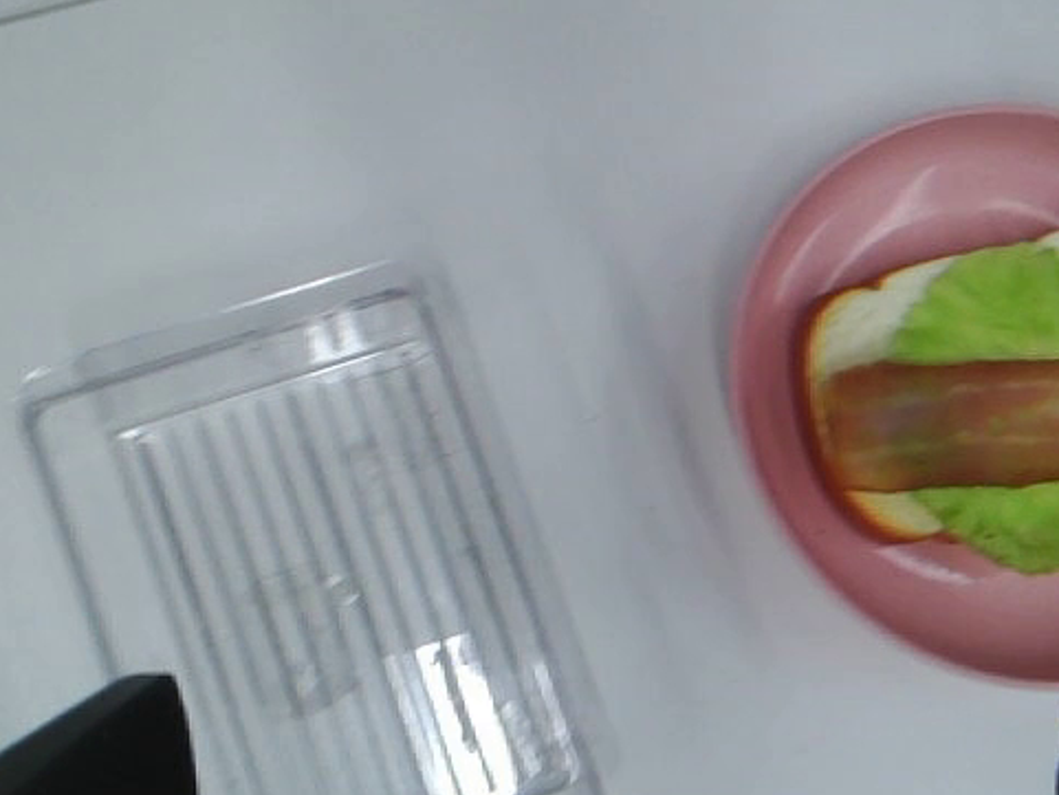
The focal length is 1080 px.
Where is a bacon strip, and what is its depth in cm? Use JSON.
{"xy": [1011, 423], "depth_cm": 38.1}
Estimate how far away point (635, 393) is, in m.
0.41
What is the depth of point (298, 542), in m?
0.39
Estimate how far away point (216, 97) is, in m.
0.41
